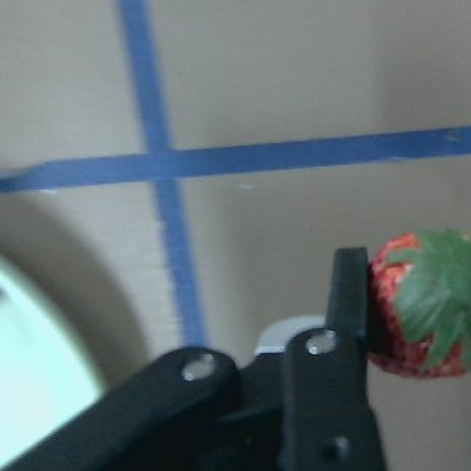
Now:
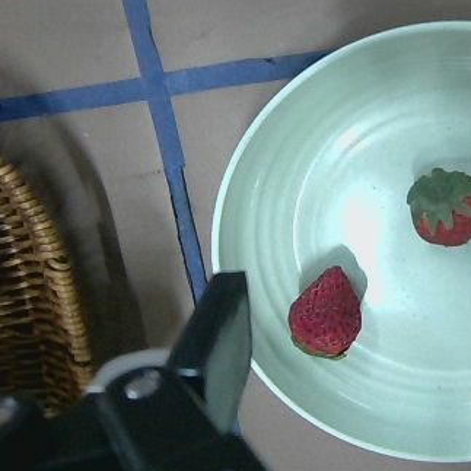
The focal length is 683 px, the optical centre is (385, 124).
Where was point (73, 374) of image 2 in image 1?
out of view
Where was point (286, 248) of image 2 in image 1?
out of view
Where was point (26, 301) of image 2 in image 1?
out of view
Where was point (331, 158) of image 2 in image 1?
out of view
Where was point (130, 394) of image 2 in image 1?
on the gripper
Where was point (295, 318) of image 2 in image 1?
out of view
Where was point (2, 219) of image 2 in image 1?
out of view
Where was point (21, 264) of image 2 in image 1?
out of view
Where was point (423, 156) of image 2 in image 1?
out of view
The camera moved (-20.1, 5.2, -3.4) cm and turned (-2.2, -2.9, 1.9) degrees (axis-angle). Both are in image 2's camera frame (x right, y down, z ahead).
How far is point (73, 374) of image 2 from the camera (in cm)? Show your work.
In image 1: out of view, so can't triangulate
Depth by eye ≈ 28.7 cm
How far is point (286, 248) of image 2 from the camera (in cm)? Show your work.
In image 1: out of view, so can't triangulate
Depth by eye ≈ 29.5 cm
